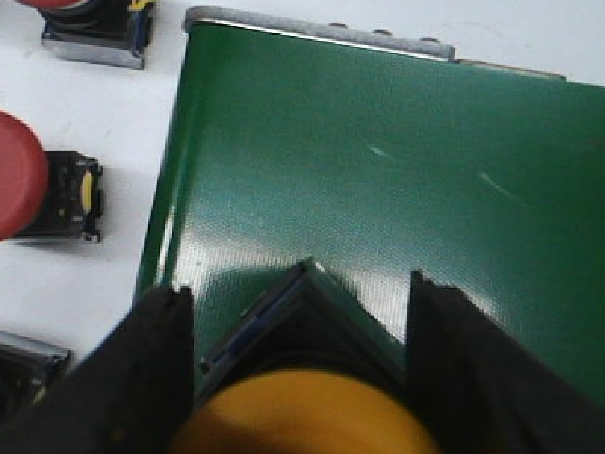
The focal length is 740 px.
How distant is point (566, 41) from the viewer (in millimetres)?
285

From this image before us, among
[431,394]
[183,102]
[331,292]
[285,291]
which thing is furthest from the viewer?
[183,102]

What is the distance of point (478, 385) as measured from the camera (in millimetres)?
93

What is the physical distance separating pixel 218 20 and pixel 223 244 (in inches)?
2.57

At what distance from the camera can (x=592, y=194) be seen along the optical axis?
0.211 metres

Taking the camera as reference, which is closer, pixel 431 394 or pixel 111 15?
pixel 431 394

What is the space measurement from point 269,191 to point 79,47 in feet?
0.342

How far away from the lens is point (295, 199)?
0.210 meters

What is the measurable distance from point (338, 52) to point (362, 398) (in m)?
0.135

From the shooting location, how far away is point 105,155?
10.98 inches

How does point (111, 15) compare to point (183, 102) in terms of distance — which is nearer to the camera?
point (183, 102)

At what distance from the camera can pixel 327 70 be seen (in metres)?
0.213

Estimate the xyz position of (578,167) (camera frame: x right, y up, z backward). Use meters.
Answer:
(0.078, 0.017, -0.211)

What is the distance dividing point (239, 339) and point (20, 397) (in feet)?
0.367

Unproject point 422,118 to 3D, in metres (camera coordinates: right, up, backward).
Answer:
(0.035, 0.031, -0.212)

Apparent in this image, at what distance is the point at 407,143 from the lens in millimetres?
212

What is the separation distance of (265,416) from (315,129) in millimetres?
126

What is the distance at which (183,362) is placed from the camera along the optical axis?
0.390ft

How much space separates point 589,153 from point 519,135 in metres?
0.020

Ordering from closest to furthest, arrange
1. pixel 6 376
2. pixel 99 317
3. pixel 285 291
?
pixel 285 291 → pixel 6 376 → pixel 99 317

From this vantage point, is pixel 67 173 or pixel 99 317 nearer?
pixel 67 173

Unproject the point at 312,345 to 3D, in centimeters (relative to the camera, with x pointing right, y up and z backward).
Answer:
(0.2, -2.3, -14.5)

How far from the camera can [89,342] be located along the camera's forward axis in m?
0.274
